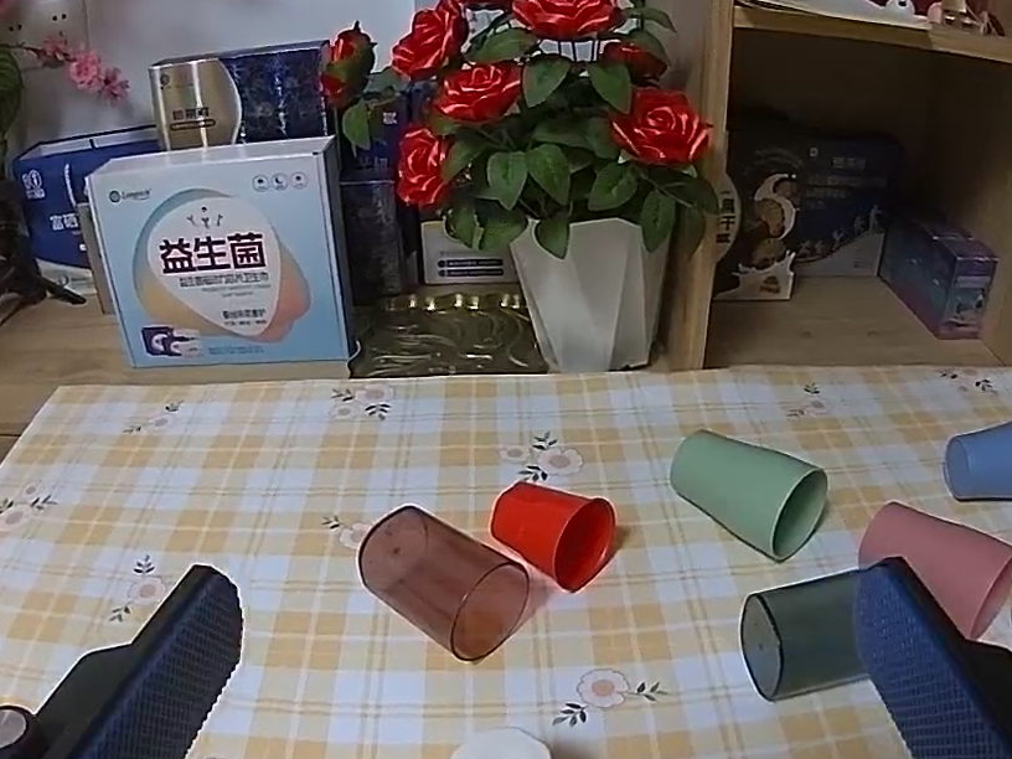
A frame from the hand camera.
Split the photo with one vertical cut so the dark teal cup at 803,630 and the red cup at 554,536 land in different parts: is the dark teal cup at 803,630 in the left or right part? right
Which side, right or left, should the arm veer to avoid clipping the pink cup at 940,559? left
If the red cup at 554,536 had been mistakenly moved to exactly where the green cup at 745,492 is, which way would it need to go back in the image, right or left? left
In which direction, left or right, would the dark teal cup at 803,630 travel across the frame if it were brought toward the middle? left
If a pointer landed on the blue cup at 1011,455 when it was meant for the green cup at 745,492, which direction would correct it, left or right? left
